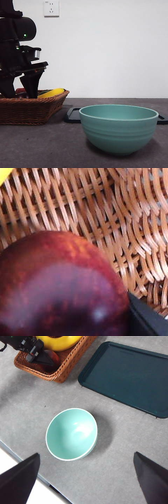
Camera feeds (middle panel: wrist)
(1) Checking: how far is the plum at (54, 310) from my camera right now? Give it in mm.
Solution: About 94 mm
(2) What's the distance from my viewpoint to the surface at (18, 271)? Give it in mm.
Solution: About 98 mm
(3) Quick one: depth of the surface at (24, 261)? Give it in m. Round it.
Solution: About 0.10 m
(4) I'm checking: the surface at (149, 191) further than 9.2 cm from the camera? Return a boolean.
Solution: True
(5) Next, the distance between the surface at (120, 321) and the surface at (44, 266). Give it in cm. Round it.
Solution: About 3 cm
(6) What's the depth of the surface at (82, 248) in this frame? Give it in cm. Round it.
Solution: About 11 cm
